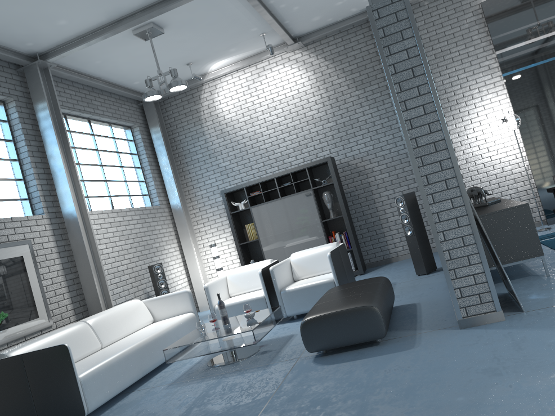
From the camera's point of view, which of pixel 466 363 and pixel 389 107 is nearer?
pixel 466 363

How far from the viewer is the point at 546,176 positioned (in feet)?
24.2

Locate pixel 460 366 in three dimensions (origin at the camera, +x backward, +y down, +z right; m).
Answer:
(-2.96, 0.94, 1.09)

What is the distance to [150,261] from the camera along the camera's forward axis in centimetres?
798

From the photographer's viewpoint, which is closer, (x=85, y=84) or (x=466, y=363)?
(x=466, y=363)

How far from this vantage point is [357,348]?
393 centimetres

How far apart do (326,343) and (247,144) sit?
5.42 meters

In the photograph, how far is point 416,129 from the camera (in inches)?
145

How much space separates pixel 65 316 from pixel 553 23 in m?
7.76

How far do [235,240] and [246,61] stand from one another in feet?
10.0

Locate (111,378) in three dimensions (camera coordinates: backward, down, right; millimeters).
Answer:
(-4323, 1475, -1439)

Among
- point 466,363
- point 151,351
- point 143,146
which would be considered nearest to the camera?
point 466,363

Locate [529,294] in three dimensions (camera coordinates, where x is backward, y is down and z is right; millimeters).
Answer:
(-4050, 704, 2050)

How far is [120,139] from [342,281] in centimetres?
488

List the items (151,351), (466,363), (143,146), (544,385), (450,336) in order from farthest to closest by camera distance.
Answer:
(143,146), (151,351), (450,336), (466,363), (544,385)

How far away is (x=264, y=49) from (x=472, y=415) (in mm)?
7141

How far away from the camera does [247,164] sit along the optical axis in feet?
28.9

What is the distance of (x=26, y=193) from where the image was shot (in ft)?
20.0

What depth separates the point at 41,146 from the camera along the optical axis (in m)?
6.35

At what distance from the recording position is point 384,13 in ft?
12.2

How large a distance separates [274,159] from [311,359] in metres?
5.15

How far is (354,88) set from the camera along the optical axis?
8.24 m

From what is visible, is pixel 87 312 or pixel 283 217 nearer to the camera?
pixel 87 312
